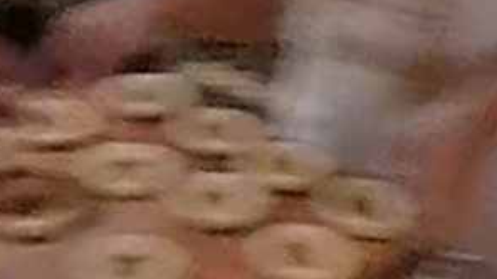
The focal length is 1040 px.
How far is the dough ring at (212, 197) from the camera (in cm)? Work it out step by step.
Opposite edges: (163, 199), (275, 203)
Real size ~ 10.9 cm
Size in pixels = sqrt((275 - 163)**2 + (203 - 199)**2) = 112 px
Distance = focal length * real size / size in pixels = 1040 * 10.9 / 112 = 101.2 cm
